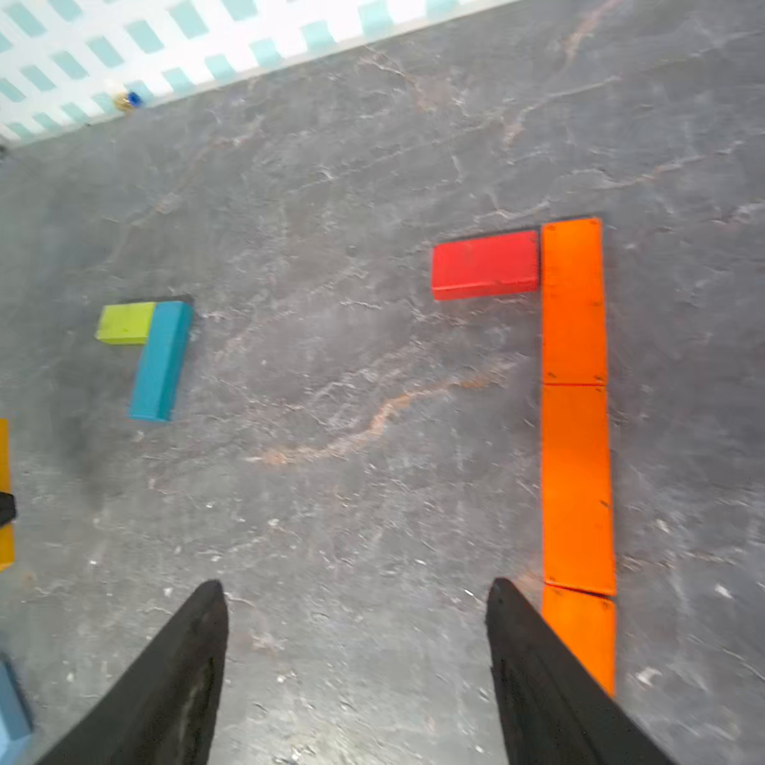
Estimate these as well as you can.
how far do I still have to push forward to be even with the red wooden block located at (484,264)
19.1 centimetres
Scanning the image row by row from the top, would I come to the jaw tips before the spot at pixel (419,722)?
yes
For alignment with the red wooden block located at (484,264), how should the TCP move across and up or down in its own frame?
right by 7.3 centimetres, up by 2.7 centimetres
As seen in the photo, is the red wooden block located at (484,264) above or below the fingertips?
above
